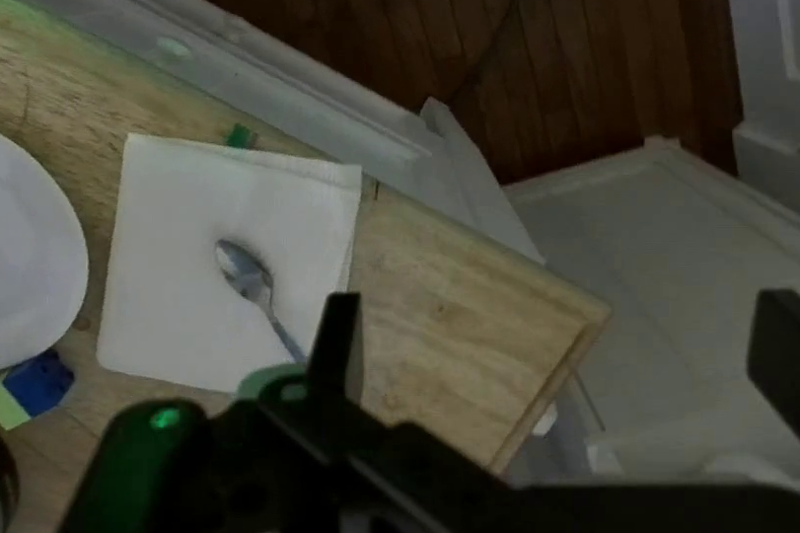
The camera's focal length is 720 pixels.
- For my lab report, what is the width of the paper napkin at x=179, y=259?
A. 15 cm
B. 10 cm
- A. 15 cm
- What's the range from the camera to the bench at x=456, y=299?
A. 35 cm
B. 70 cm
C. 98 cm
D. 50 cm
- D. 50 cm
